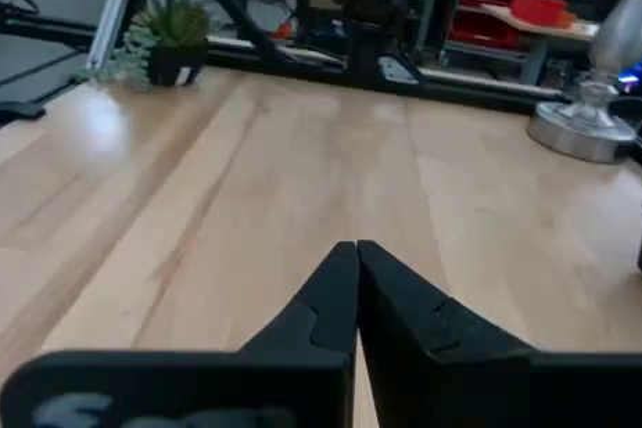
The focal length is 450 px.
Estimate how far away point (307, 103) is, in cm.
61.1
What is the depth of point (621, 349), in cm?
28.7
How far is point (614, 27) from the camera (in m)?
0.526
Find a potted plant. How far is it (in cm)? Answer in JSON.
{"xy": [158, 58], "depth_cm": 55.8}
